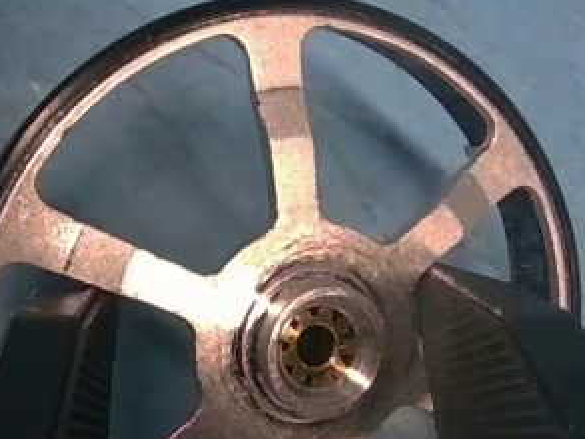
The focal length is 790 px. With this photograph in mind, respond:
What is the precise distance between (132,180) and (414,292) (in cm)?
4.8

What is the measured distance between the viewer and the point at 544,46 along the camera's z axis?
157mm

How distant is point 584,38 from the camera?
0.528 ft

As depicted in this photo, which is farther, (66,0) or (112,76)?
(66,0)

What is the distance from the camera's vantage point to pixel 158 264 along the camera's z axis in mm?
94

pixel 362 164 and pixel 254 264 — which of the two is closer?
pixel 254 264

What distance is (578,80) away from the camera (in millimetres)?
158

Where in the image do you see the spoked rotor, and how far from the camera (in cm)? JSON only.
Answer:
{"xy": [286, 184], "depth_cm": 9.7}

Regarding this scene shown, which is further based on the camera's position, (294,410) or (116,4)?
(116,4)

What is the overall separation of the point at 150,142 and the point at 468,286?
0.193 feet

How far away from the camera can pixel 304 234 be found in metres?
0.097

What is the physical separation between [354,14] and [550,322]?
0.043 metres

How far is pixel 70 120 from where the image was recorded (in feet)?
0.310

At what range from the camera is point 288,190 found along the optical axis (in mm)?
97

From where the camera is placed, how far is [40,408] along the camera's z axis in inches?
2.70

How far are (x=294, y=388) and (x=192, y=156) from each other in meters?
0.047

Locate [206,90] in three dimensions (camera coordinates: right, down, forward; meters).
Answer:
(-0.014, -0.022, 0.133)

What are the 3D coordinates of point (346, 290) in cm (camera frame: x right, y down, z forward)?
(0.6, 0.9, 9.7)
